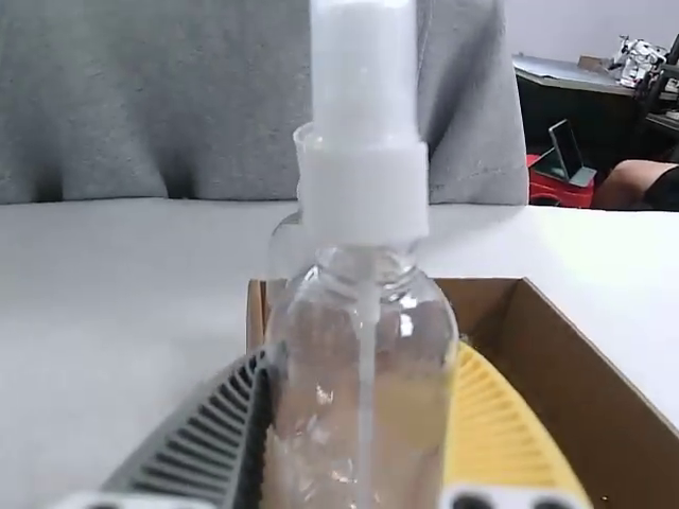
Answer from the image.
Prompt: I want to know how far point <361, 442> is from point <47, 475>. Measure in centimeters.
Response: About 17.1 centimeters.

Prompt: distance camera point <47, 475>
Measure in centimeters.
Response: Close to 20.1 centimeters.

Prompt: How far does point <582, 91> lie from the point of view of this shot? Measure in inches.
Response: Looks like 69.1 inches.

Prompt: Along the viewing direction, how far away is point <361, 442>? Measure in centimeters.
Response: 10.2 centimeters or so.

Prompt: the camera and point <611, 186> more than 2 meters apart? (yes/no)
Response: no

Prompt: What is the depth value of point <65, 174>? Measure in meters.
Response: It's about 0.372 meters away.

